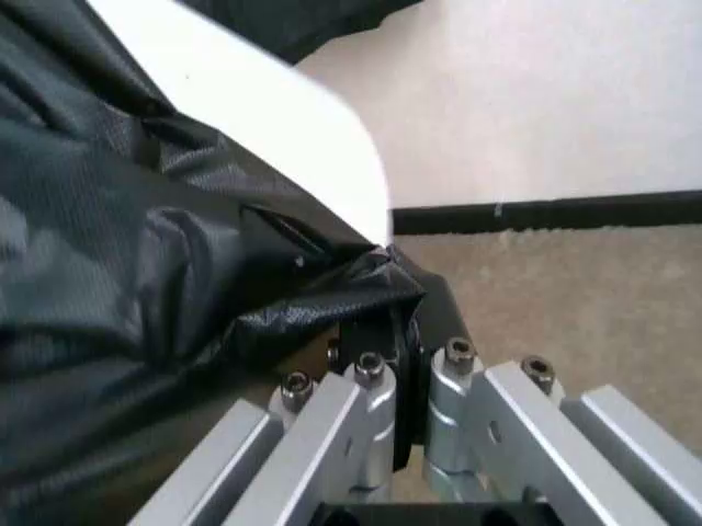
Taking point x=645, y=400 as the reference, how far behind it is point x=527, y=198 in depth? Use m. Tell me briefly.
The depth of point x=527, y=198 exceeds that of point x=645, y=400 by 0.124 m.

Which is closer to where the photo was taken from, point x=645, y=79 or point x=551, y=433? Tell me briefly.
Between point x=551, y=433 and point x=645, y=79, the nearer to the camera turns out to be point x=551, y=433.

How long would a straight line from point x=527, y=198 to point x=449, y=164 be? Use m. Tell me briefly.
Point x=449, y=164 lies at a distance from point x=527, y=198 of about 0.138 m.

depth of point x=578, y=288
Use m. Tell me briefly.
Point x=578, y=288 lies at roughly 0.547 m from the camera.

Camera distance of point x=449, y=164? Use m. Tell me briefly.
The distance from the camera to point x=449, y=164 is 0.562 m.

